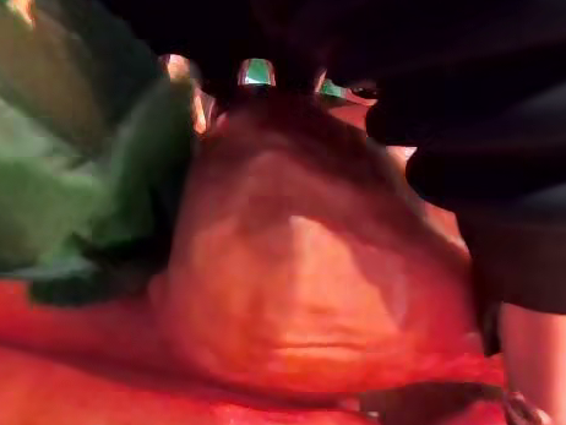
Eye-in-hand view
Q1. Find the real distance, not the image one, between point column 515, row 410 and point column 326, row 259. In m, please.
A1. 0.05

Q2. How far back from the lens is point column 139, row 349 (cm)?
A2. 9

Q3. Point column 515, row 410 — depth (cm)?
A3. 7

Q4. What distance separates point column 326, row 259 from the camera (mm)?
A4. 75

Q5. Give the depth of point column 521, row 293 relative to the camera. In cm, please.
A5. 6

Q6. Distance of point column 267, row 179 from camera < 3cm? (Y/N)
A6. N

